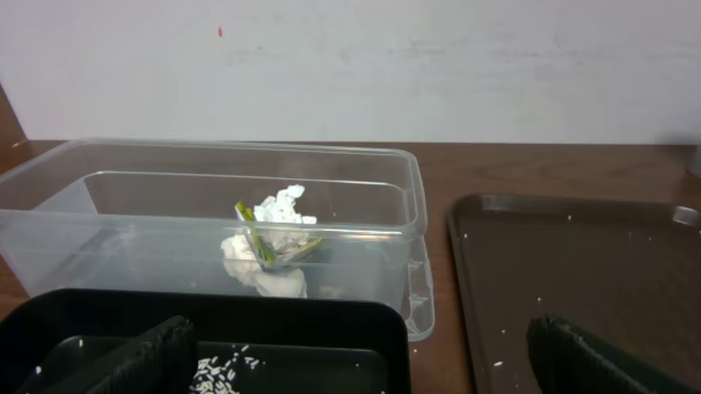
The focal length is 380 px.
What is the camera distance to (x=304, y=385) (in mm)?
258

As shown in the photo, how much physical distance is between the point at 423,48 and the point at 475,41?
0.243ft

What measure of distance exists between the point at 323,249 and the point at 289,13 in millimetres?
411

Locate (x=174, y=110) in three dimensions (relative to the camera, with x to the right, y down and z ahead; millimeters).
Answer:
(-287, -141, 621)

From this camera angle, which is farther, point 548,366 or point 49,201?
point 49,201

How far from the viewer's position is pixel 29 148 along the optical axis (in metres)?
0.65

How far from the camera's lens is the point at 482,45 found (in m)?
0.53

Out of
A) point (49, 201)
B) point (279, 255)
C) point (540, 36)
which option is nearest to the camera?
point (279, 255)

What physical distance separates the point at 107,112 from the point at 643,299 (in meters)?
0.77

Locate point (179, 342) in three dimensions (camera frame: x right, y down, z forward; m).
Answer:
(-0.041, 0.035, 0.091)

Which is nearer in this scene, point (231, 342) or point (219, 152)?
point (231, 342)

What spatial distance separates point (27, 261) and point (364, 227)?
9.92 inches

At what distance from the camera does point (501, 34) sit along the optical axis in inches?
20.68

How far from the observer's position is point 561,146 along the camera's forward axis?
59.2 cm

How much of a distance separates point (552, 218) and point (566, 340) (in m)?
0.39

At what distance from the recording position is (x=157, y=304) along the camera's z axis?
0.935 ft

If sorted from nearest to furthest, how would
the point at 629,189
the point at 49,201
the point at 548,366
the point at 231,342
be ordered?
1. the point at 548,366
2. the point at 231,342
3. the point at 49,201
4. the point at 629,189

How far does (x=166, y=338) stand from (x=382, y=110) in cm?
54.2

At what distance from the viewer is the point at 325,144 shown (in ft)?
2.01

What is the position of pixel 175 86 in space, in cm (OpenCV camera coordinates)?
(-27.5, -17.4, 60.0)

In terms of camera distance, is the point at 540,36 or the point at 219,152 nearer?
the point at 219,152

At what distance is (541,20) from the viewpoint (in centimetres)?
51.3

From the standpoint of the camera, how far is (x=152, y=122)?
2.077ft
